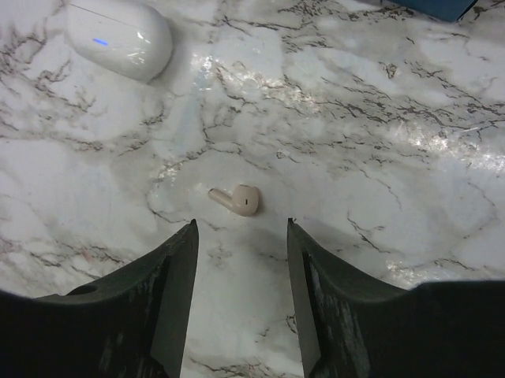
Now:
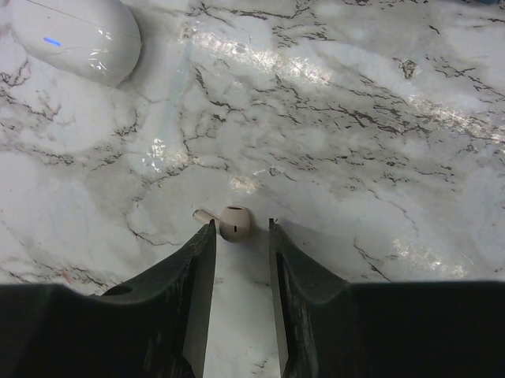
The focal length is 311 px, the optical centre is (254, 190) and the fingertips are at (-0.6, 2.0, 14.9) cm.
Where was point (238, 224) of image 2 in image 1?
[249, 198]
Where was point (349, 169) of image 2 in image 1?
[344, 152]
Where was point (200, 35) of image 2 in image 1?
[222, 42]
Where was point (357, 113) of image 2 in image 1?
[350, 106]
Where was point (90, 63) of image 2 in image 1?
[130, 59]
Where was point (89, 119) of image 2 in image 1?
[120, 110]
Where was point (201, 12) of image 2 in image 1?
[224, 23]
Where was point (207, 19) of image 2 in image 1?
[228, 29]
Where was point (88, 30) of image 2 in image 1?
[131, 33]
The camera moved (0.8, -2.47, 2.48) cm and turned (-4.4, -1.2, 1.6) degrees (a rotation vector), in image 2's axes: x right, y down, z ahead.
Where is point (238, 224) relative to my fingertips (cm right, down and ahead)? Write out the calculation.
In image 1: (249, 198)
Lens distortion: small
With the camera's turn undone = (249, 198) rotated by (4.4, 1.2, -1.6) degrees = (255, 174)
Parallax in y = 174 - 224 = -50 px
Pixels from centre = 174 - 190 = -16 px
Depth = (focal length * move down - pixels from centre * move ahead) / parallax = (311 * (-2.47) - (-16) * 2.48) / (-50) = (-768.17 - (-39.68)) / (-50) = -728.49 / (-50) = 14.6 cm
Right of the camera = (x - centre x) * depth / focal length = (238 - 254) * 14.6 / 311 = -0.8 cm
Down from the camera = (y - centre y) * depth / focal length = (224 - 190) * 14.6 / 311 = 1.6 cm
Offset = (right, down, depth) - fingertips = (-0.8, 1.6, 14.6) - (-0.6, 2.0, 14.9) = (-0.2, -0.4, -0.3) cm
Would the fingertips close on that exact spot? yes
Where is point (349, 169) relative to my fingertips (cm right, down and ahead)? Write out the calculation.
In image 1: (344, 152)
Lens distortion: small
With the camera's turn undone = (344, 152) rotated by (4.4, 1.2, -1.6) degrees = (351, 125)
Parallax in y = 125 - 169 = -44 px
Pixels from centre = 125 - 190 = -65 px
Depth = (focal length * move down - pixels from centre * move ahead) / parallax = (311 * (-2.47) - (-65) * 2.48) / (-44) = (-768.17 - (-161.2)) / (-44) = -606.97 / (-44) = 13.8 cm
Right of the camera = (x - centre x) * depth / focal length = (349 - 254) * 13.8 / 311 = 4.2 cm
Down from the camera = (y - centre y) * depth / focal length = (169 - 190) * 13.8 / 311 = -0.9 cm
Offset = (right, down, depth) - fingertips = (4.2, -0.9, 13.8) - (-0.6, 2.0, 14.9) = (4.8, -2.9, -1.1) cm
Would the fingertips close on that exact spot? no
